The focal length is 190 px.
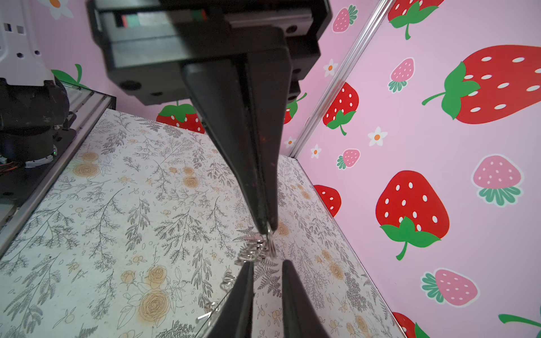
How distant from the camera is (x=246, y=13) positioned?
81 mm

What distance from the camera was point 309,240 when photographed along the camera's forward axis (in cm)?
53.1

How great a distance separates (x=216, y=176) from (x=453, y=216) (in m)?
0.60

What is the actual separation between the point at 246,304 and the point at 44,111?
42.8cm

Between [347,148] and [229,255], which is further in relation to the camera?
[347,148]

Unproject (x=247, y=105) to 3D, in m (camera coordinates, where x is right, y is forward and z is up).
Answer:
(-0.009, 0.084, 0.024)

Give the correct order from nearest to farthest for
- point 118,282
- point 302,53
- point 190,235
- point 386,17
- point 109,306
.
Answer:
point 302,53
point 109,306
point 118,282
point 190,235
point 386,17

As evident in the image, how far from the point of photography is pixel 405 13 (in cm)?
61.5

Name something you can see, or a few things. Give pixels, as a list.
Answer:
- small silver rings [254, 249]

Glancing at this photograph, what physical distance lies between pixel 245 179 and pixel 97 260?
0.34 meters

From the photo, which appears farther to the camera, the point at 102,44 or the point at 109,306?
the point at 109,306

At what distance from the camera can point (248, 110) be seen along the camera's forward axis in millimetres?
84

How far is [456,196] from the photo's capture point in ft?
1.44

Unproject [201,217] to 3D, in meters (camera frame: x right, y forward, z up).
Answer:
(-0.148, 0.427, -0.111)

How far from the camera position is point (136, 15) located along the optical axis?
6.9 cm

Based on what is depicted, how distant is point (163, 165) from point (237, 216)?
228mm

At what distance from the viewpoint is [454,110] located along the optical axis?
1.544 feet

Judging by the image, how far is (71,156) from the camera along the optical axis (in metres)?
0.39
